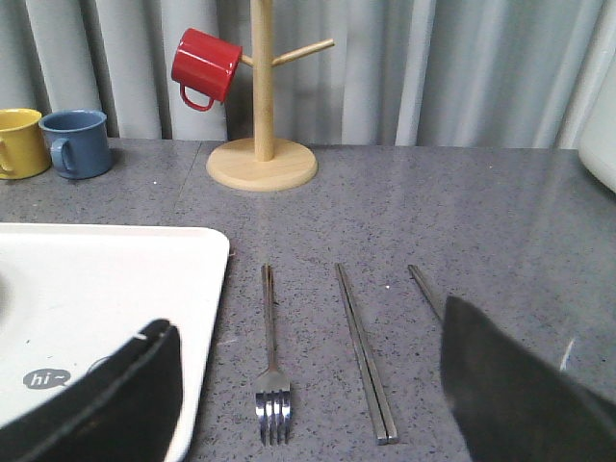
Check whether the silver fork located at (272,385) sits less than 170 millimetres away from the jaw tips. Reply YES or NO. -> NO
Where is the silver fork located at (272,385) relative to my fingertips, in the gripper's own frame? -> left 28 millimetres, then down 163 millimetres, then forward 183 millimetres
